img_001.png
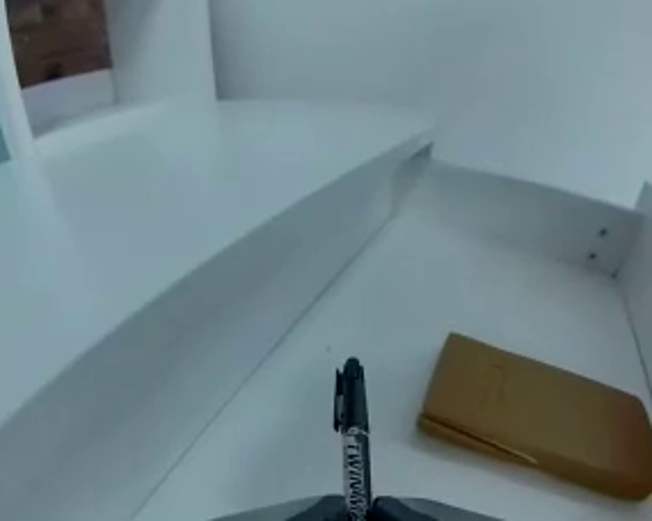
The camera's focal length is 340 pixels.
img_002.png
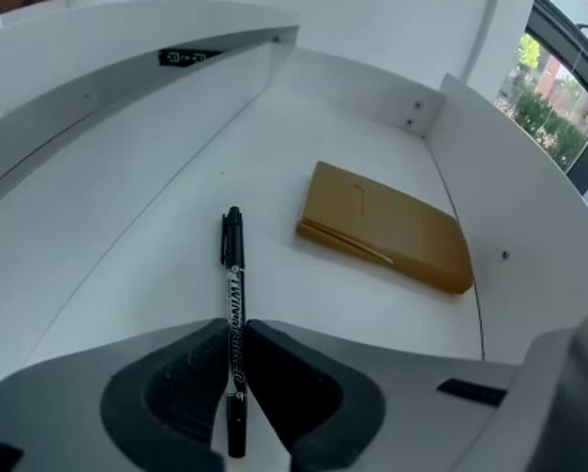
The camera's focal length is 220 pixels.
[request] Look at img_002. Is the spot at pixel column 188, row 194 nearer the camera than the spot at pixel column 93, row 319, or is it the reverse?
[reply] Closer: the spot at pixel column 93, row 319
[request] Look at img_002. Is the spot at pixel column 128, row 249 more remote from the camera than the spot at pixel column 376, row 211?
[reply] No
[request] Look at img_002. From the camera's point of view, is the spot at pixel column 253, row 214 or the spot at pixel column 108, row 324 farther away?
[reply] The spot at pixel column 253, row 214, I'd say.
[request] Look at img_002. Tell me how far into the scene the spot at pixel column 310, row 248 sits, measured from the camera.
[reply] About 6.3 inches from the camera.
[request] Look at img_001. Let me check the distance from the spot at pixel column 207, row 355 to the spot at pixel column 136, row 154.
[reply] approx 6.3 inches
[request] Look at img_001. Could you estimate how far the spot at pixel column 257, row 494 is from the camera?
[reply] Estimated at 5.8 inches.
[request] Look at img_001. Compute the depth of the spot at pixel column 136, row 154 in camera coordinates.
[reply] Roughly 9.3 inches.
